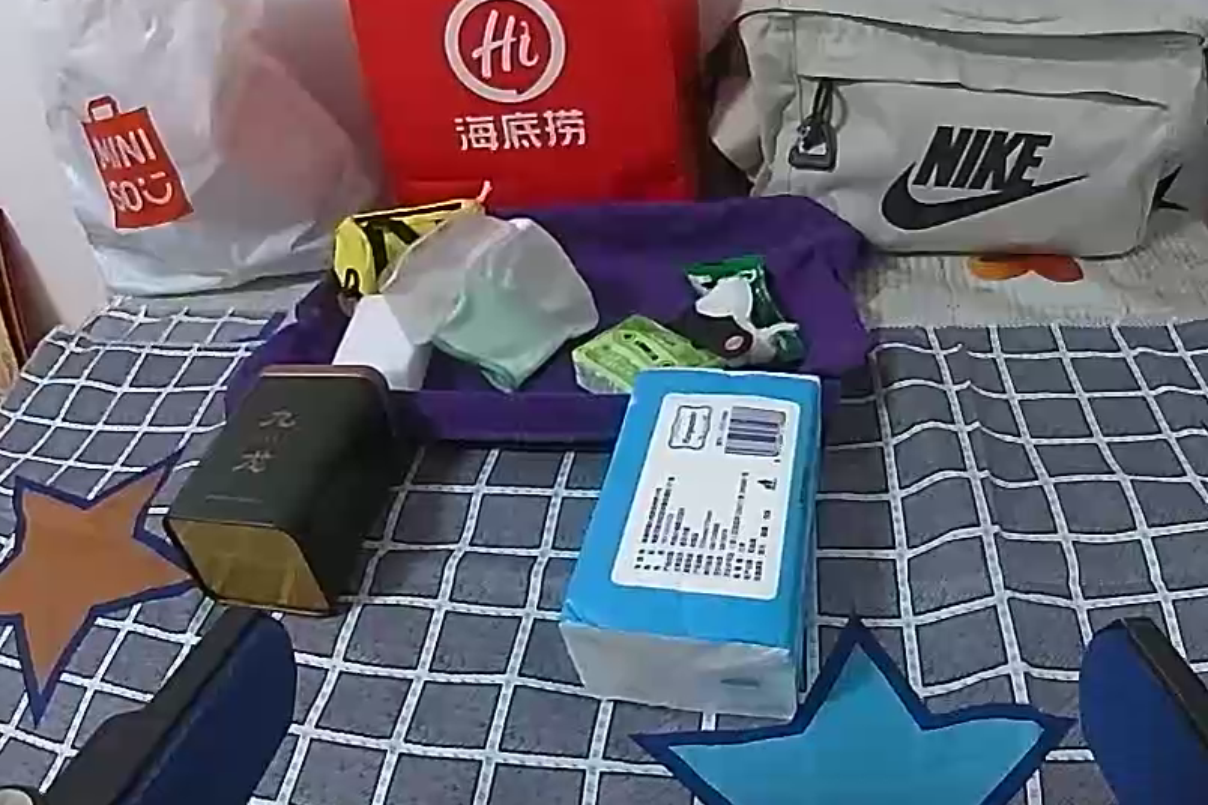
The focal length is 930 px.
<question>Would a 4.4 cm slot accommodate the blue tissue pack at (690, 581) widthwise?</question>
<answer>no</answer>
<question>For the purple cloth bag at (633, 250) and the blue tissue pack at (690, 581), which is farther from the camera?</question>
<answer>the purple cloth bag</answer>
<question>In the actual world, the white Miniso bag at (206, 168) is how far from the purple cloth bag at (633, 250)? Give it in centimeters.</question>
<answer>31 cm</answer>
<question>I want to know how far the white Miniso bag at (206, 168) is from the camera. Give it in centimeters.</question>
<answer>57 cm</answer>
